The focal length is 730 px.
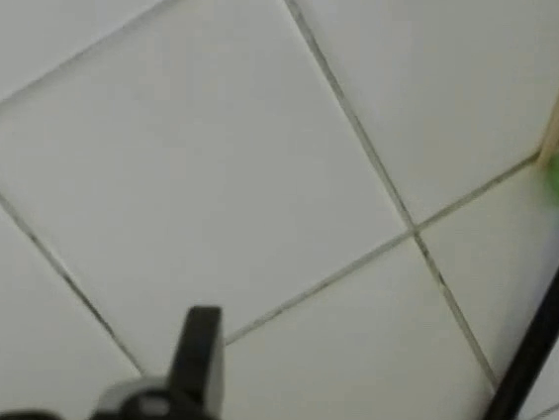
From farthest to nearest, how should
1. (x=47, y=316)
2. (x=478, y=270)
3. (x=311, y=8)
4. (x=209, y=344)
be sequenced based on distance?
(x=478, y=270) → (x=47, y=316) → (x=311, y=8) → (x=209, y=344)

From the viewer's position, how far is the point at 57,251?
0.246 m

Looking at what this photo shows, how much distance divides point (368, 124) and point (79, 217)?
4.03 inches

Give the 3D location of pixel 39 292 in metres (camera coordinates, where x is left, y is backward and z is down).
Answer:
(0.083, -0.250, 0.029)

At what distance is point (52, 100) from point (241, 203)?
0.228 ft

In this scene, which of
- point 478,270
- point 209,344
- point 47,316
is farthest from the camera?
point 478,270

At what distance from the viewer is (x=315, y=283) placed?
26.7cm

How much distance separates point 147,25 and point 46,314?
106 millimetres

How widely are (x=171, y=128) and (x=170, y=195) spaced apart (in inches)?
0.91

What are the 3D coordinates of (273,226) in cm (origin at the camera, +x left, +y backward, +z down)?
(0.2, -25.7, 0.6)

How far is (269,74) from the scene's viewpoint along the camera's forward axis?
0.237 m

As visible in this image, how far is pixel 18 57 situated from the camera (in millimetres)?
223

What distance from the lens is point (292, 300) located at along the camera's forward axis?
269 millimetres

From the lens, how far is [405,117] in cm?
25.1

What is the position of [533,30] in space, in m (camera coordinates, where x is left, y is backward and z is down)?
(-0.085, -0.247, -0.060)

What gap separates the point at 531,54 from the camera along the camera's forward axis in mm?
250

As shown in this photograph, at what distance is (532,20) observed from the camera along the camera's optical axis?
24.6 centimetres

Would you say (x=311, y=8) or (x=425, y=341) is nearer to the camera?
(x=311, y=8)

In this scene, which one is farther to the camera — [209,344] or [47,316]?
[47,316]

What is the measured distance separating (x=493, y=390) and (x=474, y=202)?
0.286 feet

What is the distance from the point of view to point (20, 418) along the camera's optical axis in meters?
0.107

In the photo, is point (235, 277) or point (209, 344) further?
point (235, 277)

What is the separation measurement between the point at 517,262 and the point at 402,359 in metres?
0.059
